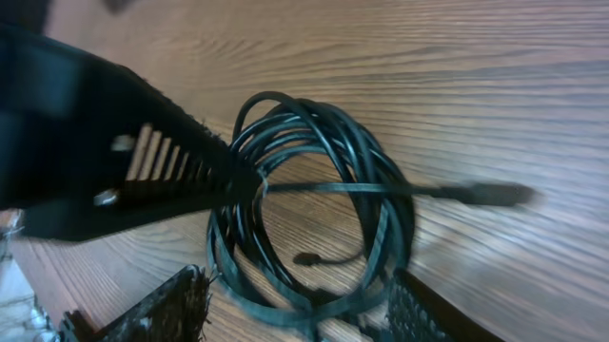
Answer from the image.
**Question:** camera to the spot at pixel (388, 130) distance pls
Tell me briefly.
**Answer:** The spot at pixel (388, 130) sits about 292 millimeters away.

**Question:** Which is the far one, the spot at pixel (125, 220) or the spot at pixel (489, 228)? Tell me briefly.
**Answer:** The spot at pixel (489, 228) is the farther one.

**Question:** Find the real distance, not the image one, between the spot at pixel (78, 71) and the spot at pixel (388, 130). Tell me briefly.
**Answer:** I'd say 253 millimeters.

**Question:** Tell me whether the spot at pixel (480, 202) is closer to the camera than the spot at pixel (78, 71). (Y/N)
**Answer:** N

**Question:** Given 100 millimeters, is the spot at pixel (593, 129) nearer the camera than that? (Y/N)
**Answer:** N

